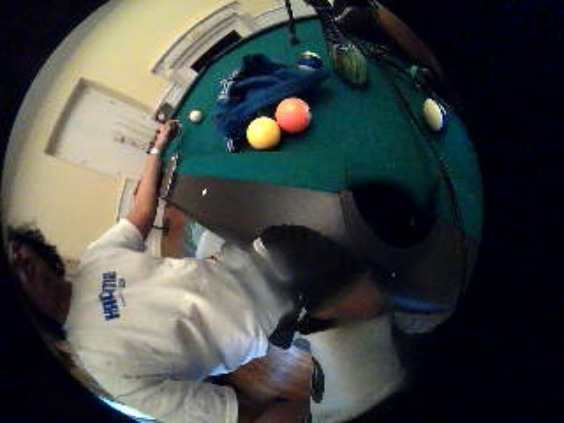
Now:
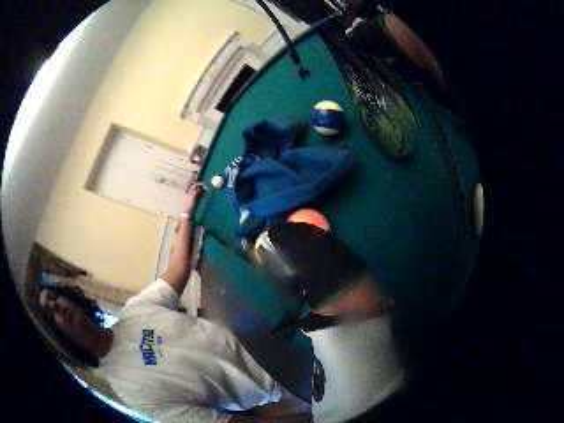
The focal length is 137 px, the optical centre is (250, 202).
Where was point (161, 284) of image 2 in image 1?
[123, 224]
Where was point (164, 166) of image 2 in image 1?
[127, 125]
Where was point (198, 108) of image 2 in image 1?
[172, 65]
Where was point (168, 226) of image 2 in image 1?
[126, 189]
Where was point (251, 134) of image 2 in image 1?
[249, 59]
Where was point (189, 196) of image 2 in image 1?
[162, 133]
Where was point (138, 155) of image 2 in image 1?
[100, 112]
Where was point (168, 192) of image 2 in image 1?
[128, 153]
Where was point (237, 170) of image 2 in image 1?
[232, 81]
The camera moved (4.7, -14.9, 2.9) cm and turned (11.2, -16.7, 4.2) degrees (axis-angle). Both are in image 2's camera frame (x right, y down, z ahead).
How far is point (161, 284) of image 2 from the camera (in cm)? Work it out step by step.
In image 1: (123, 224)
Lens distortion: too large to triangulate
Depth by eye: about 43.0 cm
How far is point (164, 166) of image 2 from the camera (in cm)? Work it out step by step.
In image 1: (127, 125)
Lens distortion: too large to triangulate
Depth by eye: about 292.8 cm
